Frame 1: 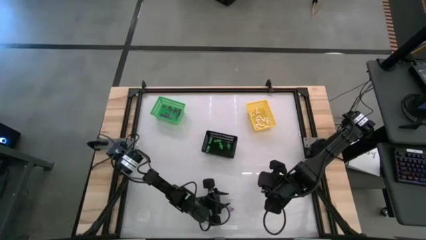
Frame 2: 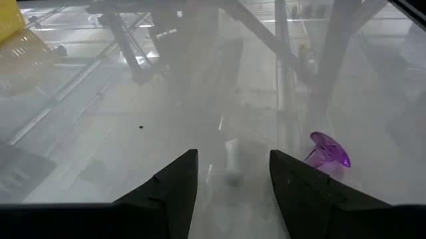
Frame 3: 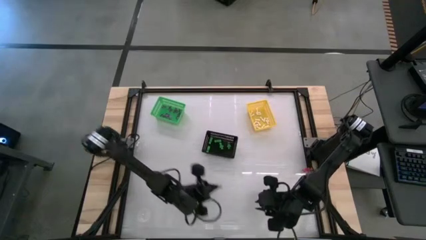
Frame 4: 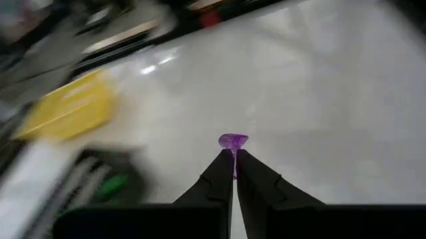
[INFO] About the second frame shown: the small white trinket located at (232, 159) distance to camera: 12.0 cm
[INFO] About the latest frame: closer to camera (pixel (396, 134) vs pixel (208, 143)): Pixel (396, 134)
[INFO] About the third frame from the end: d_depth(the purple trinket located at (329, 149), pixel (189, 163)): 2.6 cm
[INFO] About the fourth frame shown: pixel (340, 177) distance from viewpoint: 19.9 cm
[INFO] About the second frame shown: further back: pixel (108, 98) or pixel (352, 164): Pixel (108, 98)
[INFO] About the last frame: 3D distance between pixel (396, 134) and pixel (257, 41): 25.8 cm
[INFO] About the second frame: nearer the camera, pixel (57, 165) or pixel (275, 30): Pixel (57, 165)
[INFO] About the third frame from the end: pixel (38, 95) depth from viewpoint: 19.0 cm
